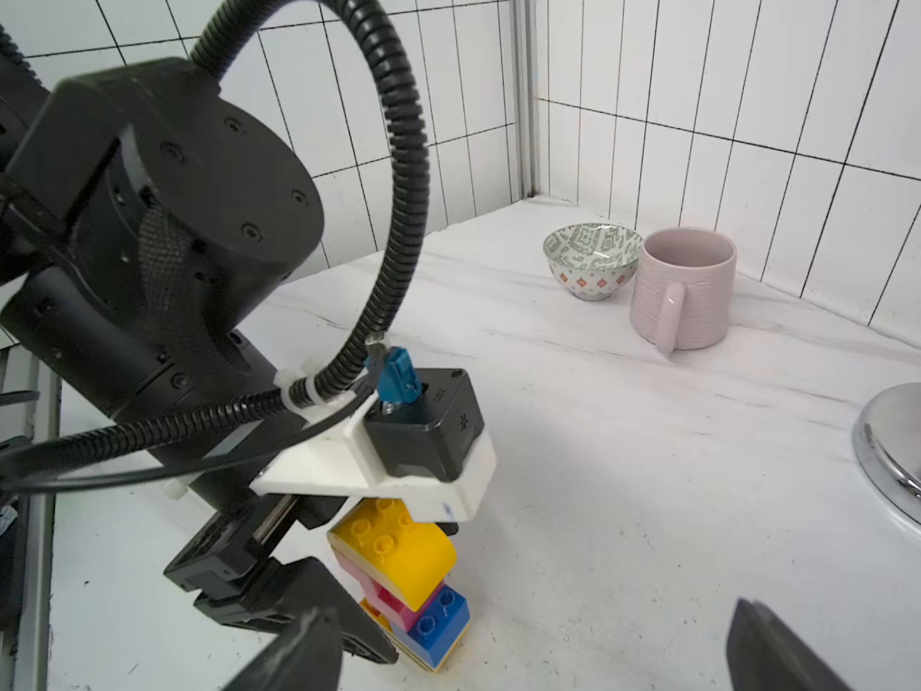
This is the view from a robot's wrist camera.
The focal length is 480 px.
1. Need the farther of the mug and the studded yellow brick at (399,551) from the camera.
mug
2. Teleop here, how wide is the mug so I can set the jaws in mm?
91
